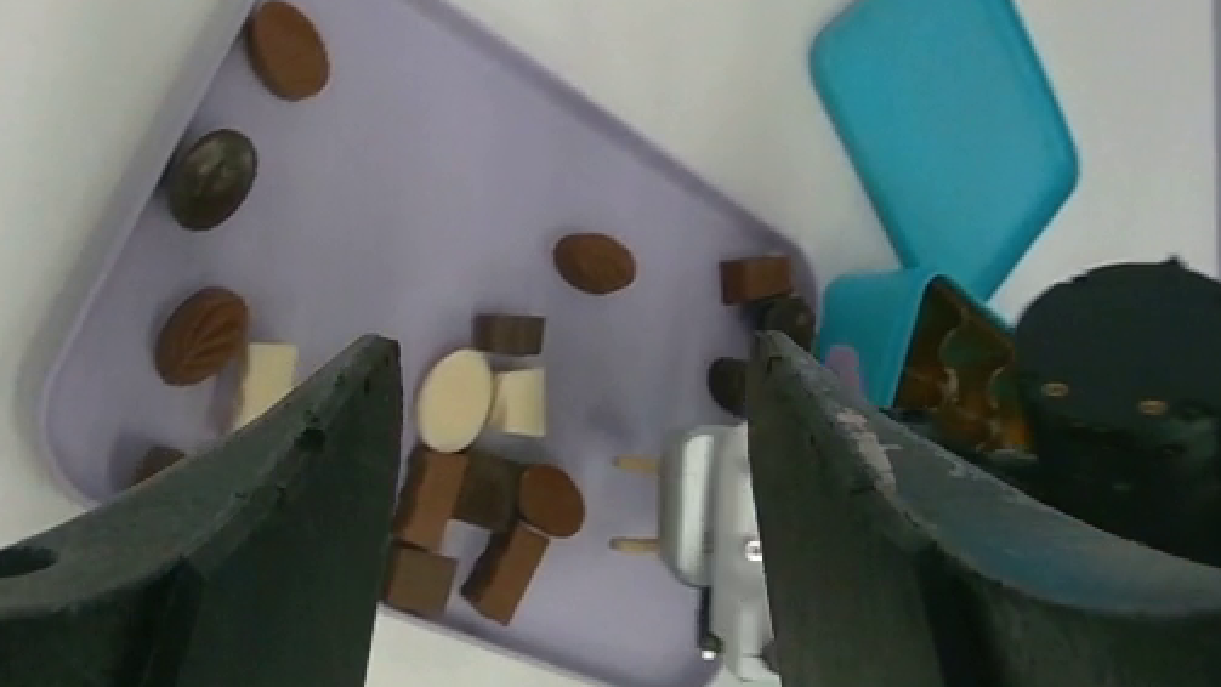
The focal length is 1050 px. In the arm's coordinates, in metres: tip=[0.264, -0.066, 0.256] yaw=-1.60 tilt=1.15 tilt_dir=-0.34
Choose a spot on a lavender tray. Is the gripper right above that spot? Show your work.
Lavender tray: at (450, 161)
Going straight down, the gripper lands at: (166, 372)
Gap right in the image ≈ 0.106 m
Gap up in the image ≈ 0.084 m
Image right, in the arm's axes = (cos(yaw), sin(yaw)) = (cos(-1.60), sin(-1.60)) = (-0.029, -1.000)
Image up, in the arm's axes = (-sin(yaw), cos(yaw)) = (1.000, -0.029)
Move = gap right × image right + gap up × image up = 0.106 × (-0.029, -1.000) + 0.084 × (1.000, -0.029) = (0.081, -0.108) m
Goal = tip + move = (0.264, -0.066) + (0.081, -0.108) = (0.345, -0.174) m
Distance to move = √(0.081² + (-0.108)²) = 0.135 m
Lined up (within 0.02 m)? 0.135 ≥ 0.02, so no
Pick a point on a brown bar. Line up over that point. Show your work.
Brown bar: at (506, 564)
Going straight down, the gripper lands at: (166, 372)
Gap right in the image ≈ 0.125 m
Gap up in the image ≈ -0.070 m
Image right, in the arm's axes = (cos(yaw), sin(yaw)) = (cos(-1.60), sin(-1.60)) = (-0.029, -1.000)
Image up, in the arm's axes = (-sin(yaw), cos(yaw)) = (1.000, -0.029)
Move = gap right × image right + gap up × image up = 0.125 × (-0.029, -1.000) + (-0.070) × (1.000, -0.029) = (-0.074, -0.123) m
Goal = tip + move = (0.264, -0.066) + (-0.074, -0.123) = (0.190, -0.189) m
Distance to move = √((-0.074)² + (-0.123)²) = 0.144 m
Lined up to begin with (within 0.02 m)? 0.144 ≥ 0.02, so no
